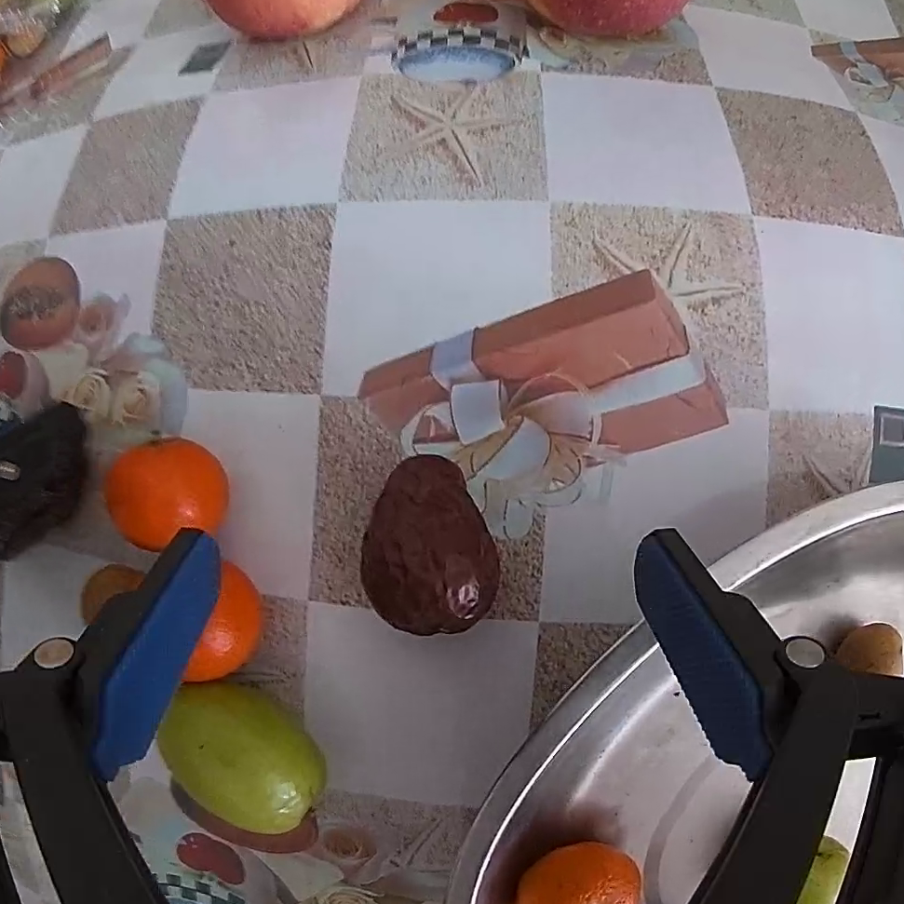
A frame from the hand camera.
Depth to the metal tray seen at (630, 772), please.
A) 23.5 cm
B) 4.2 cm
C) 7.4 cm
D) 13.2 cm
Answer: D
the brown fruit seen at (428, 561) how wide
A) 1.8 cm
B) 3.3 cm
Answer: B
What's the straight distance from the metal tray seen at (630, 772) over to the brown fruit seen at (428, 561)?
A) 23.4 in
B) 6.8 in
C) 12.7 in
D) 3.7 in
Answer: D
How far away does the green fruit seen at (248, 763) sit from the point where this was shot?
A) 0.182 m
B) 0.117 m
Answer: B
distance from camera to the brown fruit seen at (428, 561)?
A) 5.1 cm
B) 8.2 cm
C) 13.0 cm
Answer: C
